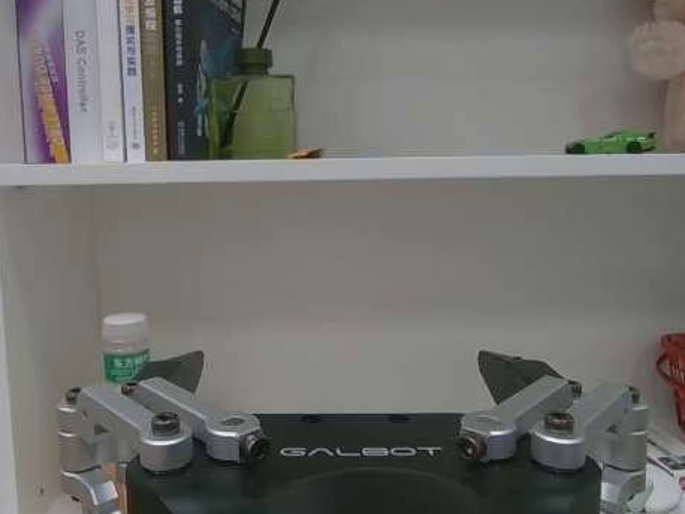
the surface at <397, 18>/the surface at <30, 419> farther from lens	the surface at <397, 18>
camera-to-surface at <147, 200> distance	71.2 centimeters
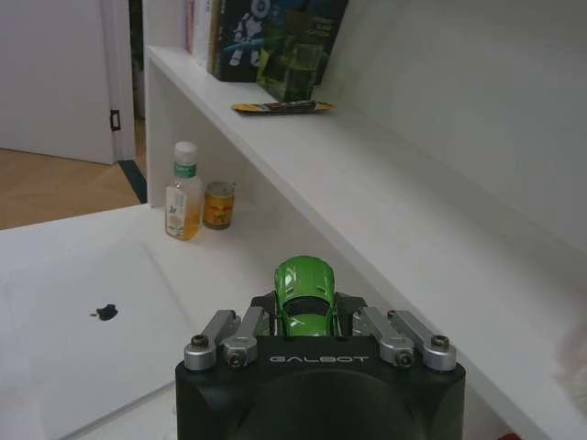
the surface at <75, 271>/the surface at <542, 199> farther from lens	the surface at <75, 271>
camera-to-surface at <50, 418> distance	39.5 centimeters
